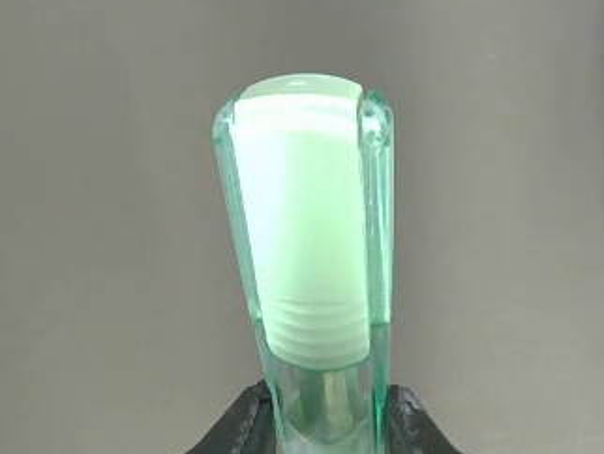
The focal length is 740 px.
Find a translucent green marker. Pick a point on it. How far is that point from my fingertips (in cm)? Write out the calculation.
Where the fingertips would meet: pixel (329, 405), depth ~ 14.9 cm
Translucent green marker: pixel (304, 141), depth ~ 10.7 cm
Ahead = object depth - fingertip depth = 10.7 - 14.9 = -4.2 cm
Right of the fingertips ~ -0.4 cm
Down from the fingertips ~ -4.4 cm
Distance = sqrt(ahead**2 + right**2 + down**2) = sqrt((-4.2)**2 + (-0.4)**2 + (-4.4)**2) = 6.1 cm
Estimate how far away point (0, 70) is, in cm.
36.4
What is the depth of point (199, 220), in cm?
35.8
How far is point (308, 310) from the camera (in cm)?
12.2
